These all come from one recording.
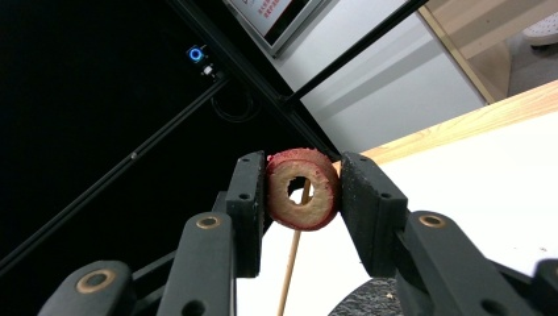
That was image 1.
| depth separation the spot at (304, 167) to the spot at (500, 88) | 1.25 m |
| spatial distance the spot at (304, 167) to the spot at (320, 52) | 1.57 m |
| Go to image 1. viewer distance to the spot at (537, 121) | 0.29 m |
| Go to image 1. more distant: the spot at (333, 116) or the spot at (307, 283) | the spot at (333, 116) |
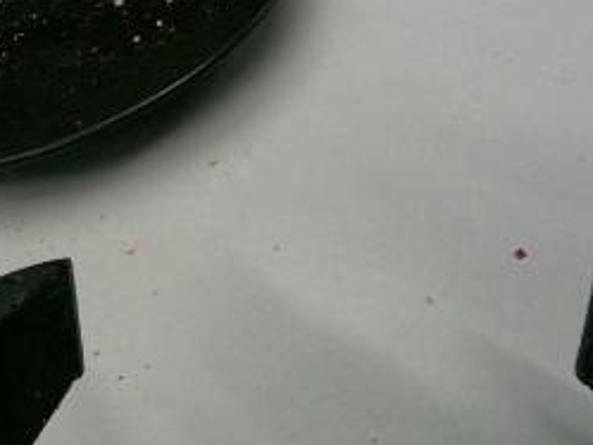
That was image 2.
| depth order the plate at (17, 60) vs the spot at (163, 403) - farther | the plate at (17, 60) |
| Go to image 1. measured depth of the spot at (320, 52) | 1.53 m |
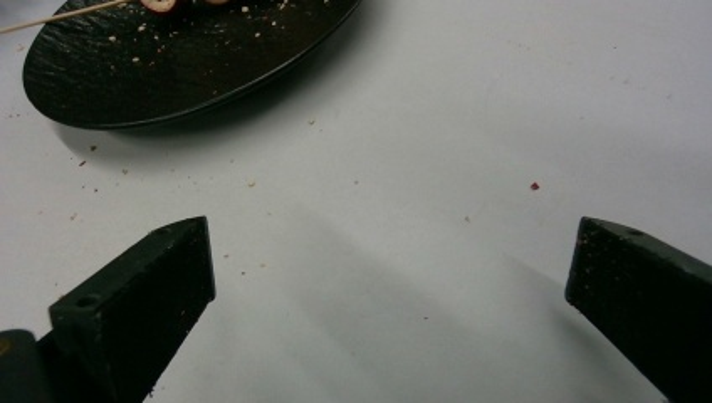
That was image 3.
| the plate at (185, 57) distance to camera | 0.20 m |
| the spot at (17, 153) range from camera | 0.20 m |
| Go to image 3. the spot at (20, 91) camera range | 0.23 m |
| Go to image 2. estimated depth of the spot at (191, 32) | 0.19 m |
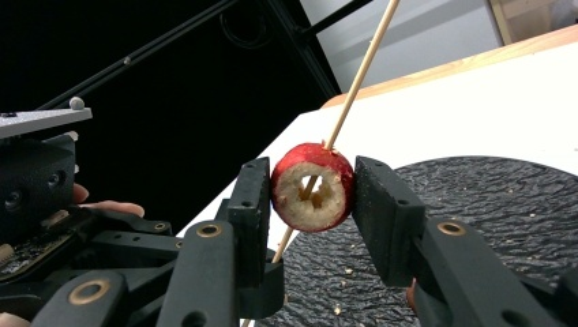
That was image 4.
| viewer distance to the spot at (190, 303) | 0.05 m |
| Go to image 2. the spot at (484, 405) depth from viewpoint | 0.11 m |
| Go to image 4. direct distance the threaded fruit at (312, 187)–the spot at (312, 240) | 0.17 m |
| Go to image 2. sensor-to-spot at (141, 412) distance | 0.12 m |
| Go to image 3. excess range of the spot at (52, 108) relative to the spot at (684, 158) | 0.06 m |
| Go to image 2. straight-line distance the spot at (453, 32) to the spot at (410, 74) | 0.03 m |
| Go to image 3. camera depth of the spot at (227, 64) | 0.19 m |
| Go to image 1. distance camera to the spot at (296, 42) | 1.58 m |
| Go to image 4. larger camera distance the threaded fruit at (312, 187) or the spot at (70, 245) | the spot at (70, 245) |
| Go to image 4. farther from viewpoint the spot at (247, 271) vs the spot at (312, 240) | the spot at (312, 240) |
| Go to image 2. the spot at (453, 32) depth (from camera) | 0.19 m |
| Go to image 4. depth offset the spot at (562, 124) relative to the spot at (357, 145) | -0.17 m |
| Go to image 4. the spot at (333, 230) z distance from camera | 0.24 m |
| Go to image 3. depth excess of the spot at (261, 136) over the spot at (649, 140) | 0.04 m |
